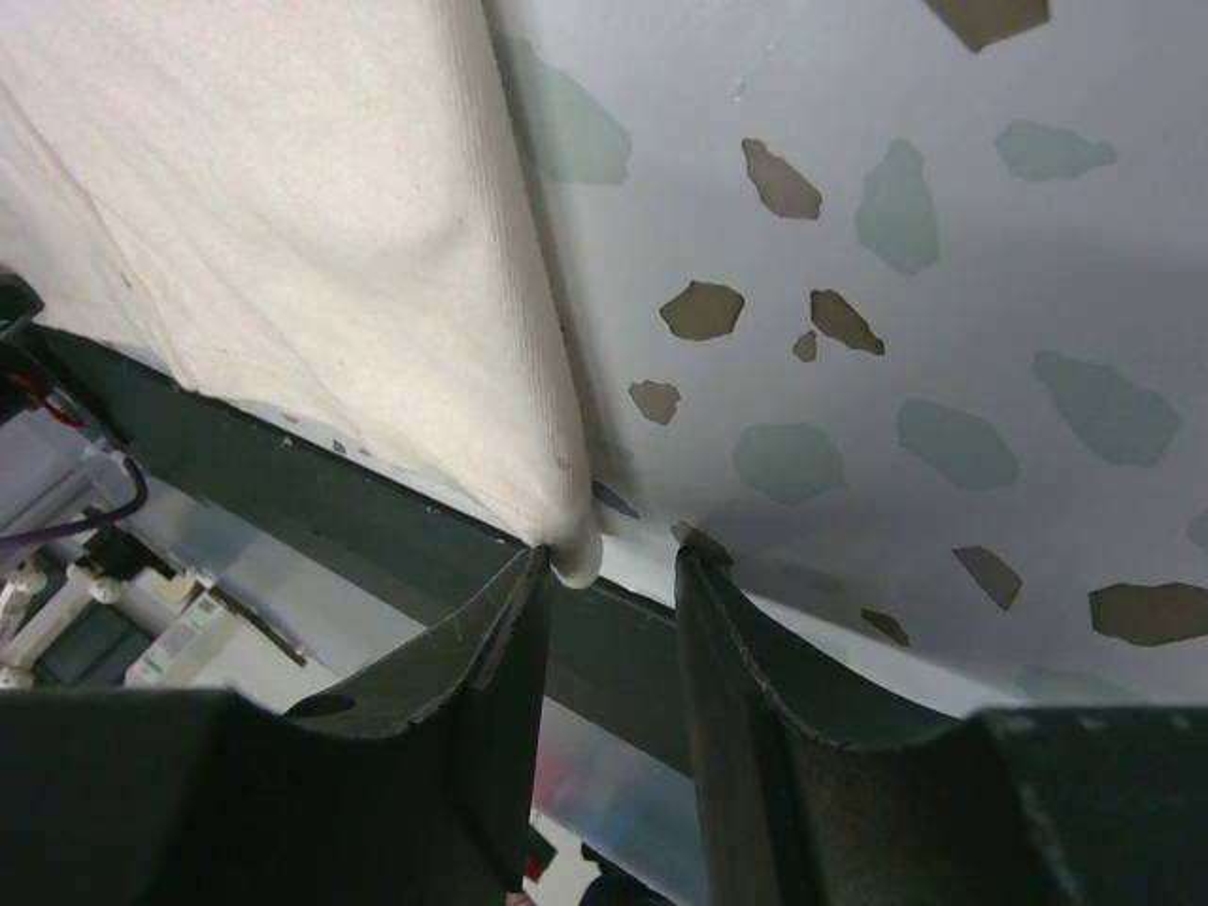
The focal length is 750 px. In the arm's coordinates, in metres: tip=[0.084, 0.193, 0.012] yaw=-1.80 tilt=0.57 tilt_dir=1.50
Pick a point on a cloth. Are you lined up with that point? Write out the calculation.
Cloth: pixel (267, 193)
Going straight down, the gripper lands at: (633, 525)
Gap right in the picture ≈ -0.065 m
Gap up in the picture ≈ 0.060 m
Picture right, in the arm's axes = (cos(yaw), sin(yaw)) = (cos(-1.80), sin(-1.80)) = (-0.227, -0.974)
Picture up, in the arm's axes = (-sin(yaw), cos(yaw)) = (0.974, -0.227)
Move = gap right × picture right + gap up × picture up = -0.065 × (-0.227, -0.974) + 0.060 × (0.974, -0.227) = (0.073, 0.050) m
Target = tip + move = (0.084, 0.193) + (0.073, 0.050) = (0.157, 0.243) m
Length of the move = √(0.073² + 0.050²) = 0.088 m
Lined up (within 0.02 m)? 0.088 ≥ 0.02, so no
